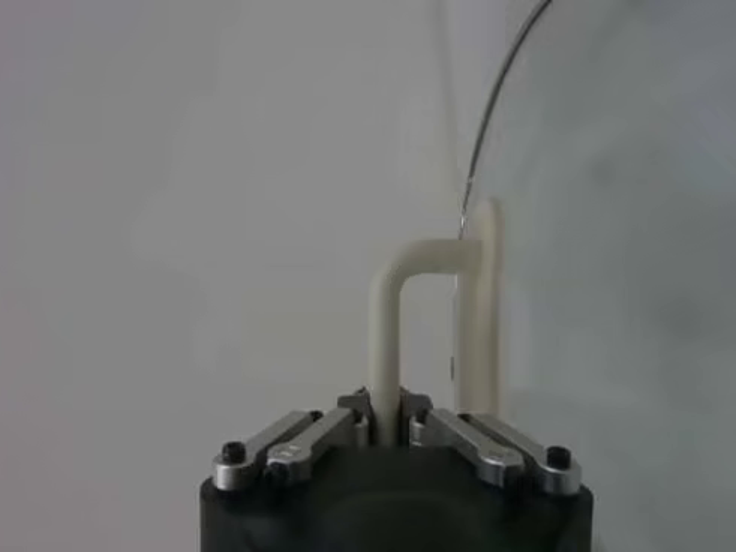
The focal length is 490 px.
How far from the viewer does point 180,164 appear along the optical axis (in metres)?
0.448

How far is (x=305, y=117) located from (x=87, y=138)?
0.670 feet

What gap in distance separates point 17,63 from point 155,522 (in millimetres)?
452

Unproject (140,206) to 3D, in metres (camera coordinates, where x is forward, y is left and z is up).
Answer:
(0.452, 0.211, 0.064)

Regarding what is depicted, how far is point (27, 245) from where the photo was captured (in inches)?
18.09

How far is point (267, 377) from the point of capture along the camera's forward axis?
45.4 cm

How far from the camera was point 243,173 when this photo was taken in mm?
445

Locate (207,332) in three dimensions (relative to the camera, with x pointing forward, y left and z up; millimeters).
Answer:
(455, 149, -52)

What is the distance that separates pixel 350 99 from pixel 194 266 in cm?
20.6

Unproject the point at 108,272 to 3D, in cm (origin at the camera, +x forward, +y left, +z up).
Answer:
(45.7, 24.3, 0.4)

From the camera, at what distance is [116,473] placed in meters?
0.468

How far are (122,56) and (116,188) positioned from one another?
0.394ft

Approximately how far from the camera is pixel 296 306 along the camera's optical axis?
0.449m

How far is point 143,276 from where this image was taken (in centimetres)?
45.5

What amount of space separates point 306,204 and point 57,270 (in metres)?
0.245

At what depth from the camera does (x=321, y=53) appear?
436 millimetres

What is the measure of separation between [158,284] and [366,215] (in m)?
0.203

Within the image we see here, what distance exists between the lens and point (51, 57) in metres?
0.450
